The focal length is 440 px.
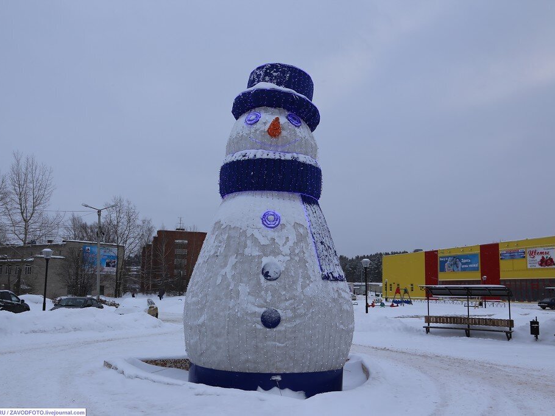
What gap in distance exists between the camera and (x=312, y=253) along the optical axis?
7232 millimetres

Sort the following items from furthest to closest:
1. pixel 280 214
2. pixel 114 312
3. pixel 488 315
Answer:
pixel 488 315, pixel 114 312, pixel 280 214

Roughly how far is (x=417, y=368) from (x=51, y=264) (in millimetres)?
41741

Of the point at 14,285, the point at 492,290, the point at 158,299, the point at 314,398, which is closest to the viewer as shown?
the point at 314,398

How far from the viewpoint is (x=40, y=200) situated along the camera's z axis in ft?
131

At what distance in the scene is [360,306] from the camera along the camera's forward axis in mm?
31590

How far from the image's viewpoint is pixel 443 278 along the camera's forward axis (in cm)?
5611

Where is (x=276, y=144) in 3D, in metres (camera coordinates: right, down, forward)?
(-0.02, -1.12, 7.70)

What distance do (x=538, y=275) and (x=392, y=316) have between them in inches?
1006

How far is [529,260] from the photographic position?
149ft

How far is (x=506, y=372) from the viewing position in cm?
1024

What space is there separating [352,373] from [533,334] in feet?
36.4

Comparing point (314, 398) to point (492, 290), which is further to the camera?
point (492, 290)

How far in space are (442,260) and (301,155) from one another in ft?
176

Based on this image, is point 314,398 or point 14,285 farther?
point 14,285

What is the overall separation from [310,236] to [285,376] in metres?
2.25

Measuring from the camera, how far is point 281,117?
312 inches

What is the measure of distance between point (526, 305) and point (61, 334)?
3950 cm

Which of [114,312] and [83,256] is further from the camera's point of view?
[83,256]

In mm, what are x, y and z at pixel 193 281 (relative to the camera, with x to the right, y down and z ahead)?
(-1418, 1239, 7398)

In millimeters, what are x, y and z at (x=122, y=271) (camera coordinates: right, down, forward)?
(-16837, 6942, 47692)

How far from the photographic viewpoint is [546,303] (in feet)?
116

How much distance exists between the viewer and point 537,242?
45.0 meters
